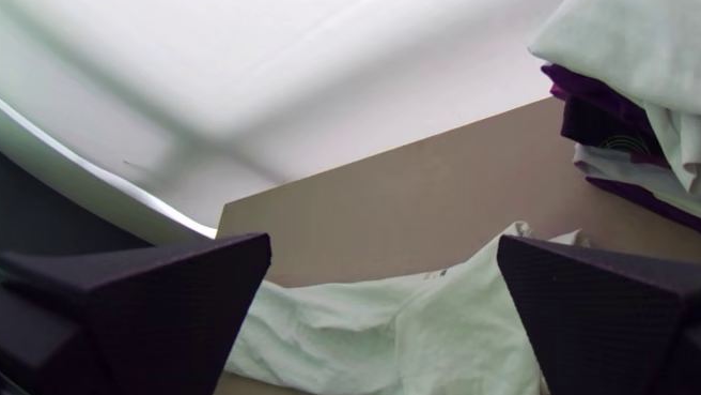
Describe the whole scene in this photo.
A pale, crumpled piece of fabric lies on a brownish flat surface between two dark gripper fingers. At the upper right is a stack of folded fabric in pale and dark purple tones. Behind the surface is a bright white area crossed by soft shadows.
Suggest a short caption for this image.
Robot gripper over pale fabric near a folded stack
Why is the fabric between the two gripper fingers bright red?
It isn't red; it's a pale, whitish green.
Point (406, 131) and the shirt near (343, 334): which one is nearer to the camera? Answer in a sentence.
The shirt near (343, 334) is closest.
